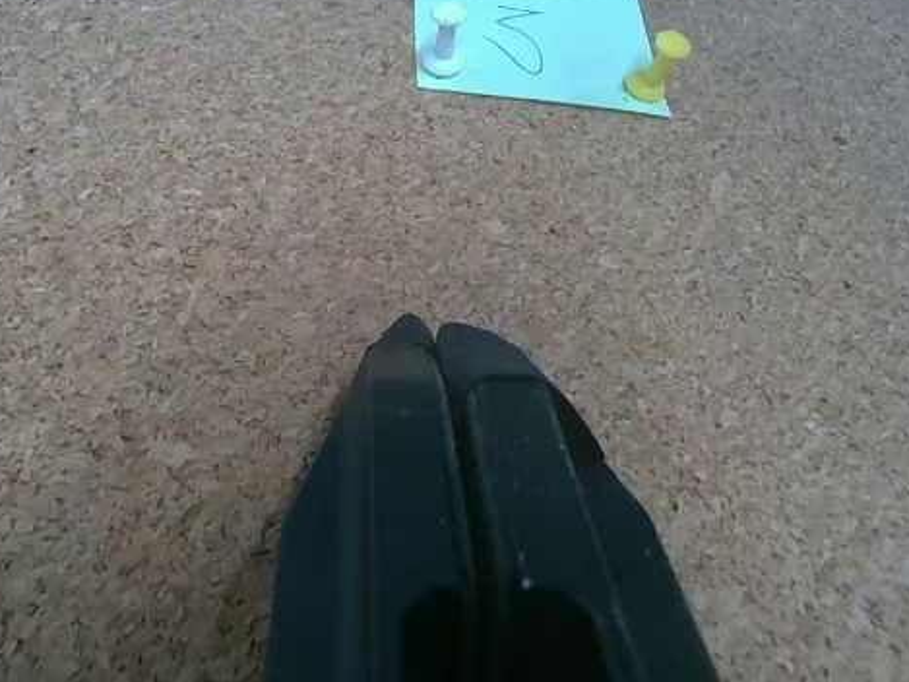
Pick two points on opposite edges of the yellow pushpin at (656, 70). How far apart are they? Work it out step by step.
Physical span ≈ 1.5 cm
Edge pixels: (637, 99), (682, 33)
Apparent span = sqrt((682 - 637)^2 + (99 - 33)^2) = 80 px
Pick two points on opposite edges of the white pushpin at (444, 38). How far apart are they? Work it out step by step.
Physical span ≈ 1.4 cm
Edge pixels: (440, 77), (448, 1)
Apparent span = sqrt((448 - 440)^2 + (77 - 1)^2) = 76 px
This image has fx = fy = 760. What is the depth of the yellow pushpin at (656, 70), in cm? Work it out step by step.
Distance from the camera = focal length * physical span / apparent span = 760 * 1.5 / 80 = 14.2 cm
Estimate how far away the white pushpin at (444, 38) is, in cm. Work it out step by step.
Distance from the camera = focal length * physical span / apparent span = 760 * 1.4 / 76 = 14.0 cm
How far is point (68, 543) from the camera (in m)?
0.086
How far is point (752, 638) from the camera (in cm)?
9.0
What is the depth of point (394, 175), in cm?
12.9
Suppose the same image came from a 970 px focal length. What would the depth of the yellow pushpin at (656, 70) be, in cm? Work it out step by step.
Distance from the camera = focal length * physical span / apparent span = 970 * 1.5 / 80 = 18.2 cm
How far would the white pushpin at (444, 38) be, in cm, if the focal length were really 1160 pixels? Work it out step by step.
Distance from the camera = focal length * physical span / apparent span = 1160 * 1.4 / 76 = 21.4 cm
